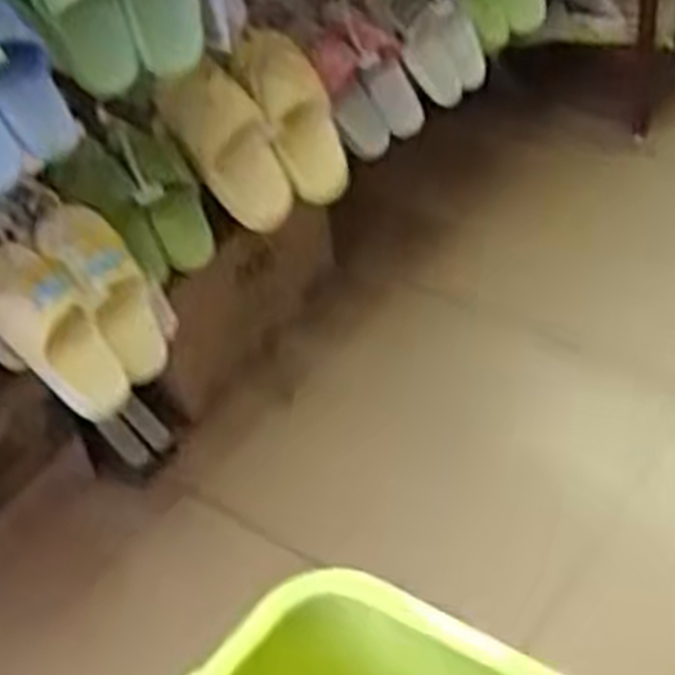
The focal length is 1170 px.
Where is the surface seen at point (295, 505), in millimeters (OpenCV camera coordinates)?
(-70, 284, 1991)

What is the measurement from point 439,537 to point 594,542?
11.05 inches

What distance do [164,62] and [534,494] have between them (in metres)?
1.153

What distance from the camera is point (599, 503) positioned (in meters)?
2.106

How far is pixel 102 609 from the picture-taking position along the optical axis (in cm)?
180.8

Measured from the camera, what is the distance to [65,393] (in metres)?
1.443

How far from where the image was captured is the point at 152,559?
6.007 ft

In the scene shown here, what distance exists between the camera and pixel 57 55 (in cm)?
135.2

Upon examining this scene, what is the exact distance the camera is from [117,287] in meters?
1.437

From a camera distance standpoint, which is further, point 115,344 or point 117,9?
point 115,344

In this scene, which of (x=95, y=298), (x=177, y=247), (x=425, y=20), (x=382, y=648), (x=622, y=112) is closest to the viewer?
(x=382, y=648)

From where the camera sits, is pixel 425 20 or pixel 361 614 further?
pixel 425 20

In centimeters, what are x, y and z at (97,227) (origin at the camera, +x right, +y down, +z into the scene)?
(-29.2, -13.4, 144.8)

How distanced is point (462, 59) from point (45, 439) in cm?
85.0

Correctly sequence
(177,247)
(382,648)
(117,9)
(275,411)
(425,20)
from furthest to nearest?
(275,411) > (425,20) > (177,247) > (117,9) > (382,648)

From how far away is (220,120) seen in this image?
1615 mm

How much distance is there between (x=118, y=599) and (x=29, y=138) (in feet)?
2.758

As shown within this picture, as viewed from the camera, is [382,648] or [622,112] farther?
[622,112]

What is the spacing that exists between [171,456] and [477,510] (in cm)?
61.7

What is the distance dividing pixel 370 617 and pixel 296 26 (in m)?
1.160

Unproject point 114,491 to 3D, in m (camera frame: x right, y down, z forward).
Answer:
(-0.339, 0.235, 1.809)

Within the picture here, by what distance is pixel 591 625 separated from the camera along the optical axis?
6.724 feet

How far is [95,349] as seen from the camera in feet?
4.726
